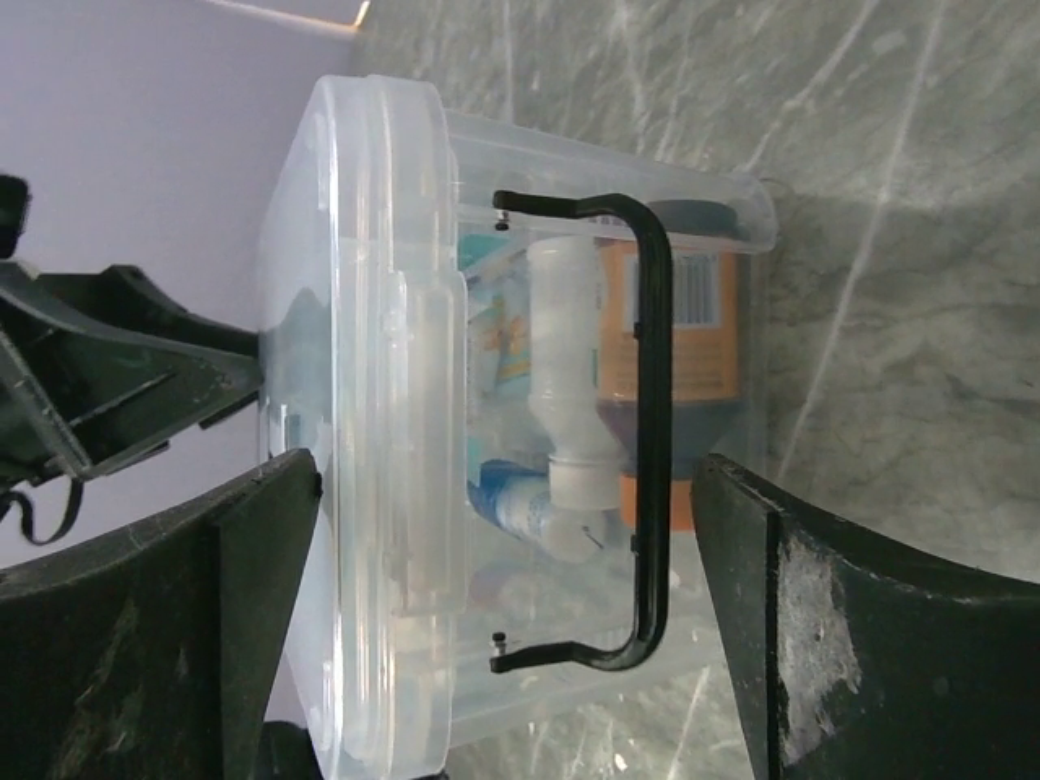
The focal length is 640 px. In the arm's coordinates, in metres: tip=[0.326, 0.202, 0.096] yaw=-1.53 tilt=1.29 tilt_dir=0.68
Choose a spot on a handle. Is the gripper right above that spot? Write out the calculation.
Handle: at (652, 537)
Going straight down, the gripper lands at: (797, 442)
Gap right in the image ≈ 0.035 m (measured parallel to the ground, though from here the point appears left of the landing spot)
Gap up in the image ≈ -0.012 m
Image right, in the arm's axes = (cos(yaw), sin(yaw)) = (cos(-1.53), sin(-1.53)) = (0.041, -0.999)
Image up, in the arm's axes = (-sin(yaw), cos(yaw)) = (0.999, 0.041)
Move = gap right × image right + gap up × image up = 0.035 × (0.041, -0.999) + (-0.012) × (0.999, 0.041) = (-0.011, -0.035) m
Goal = tip + move = (0.326, 0.202) + (-0.011, -0.035) = (0.315, 0.167) m
Distance to move = √((-0.011)² + (-0.035)²) = 0.037 m
Lined up (within 0.02 m)? 0.037 ≥ 0.02, so no
